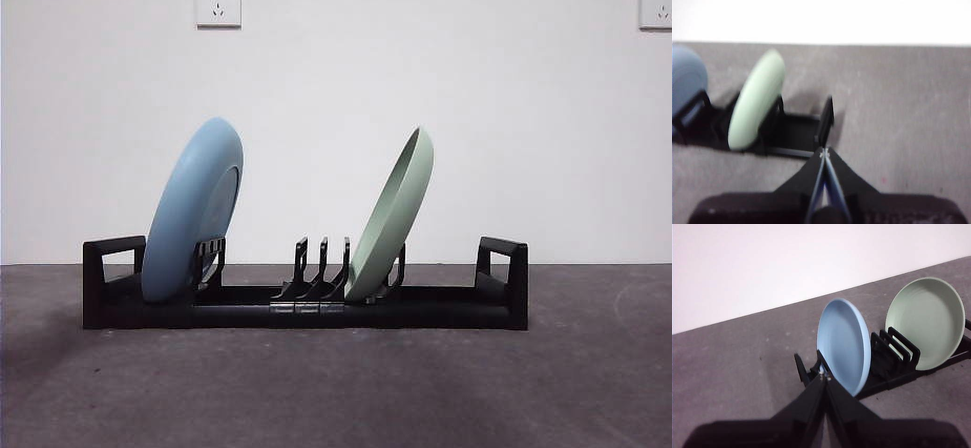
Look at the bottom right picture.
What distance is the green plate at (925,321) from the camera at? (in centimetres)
47.4 centimetres
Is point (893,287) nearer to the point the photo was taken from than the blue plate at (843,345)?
no
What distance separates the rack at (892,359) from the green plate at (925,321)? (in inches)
4.6 inches
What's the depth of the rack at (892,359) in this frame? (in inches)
18.0 inches
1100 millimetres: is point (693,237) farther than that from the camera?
no
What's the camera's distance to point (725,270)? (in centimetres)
70.7 centimetres
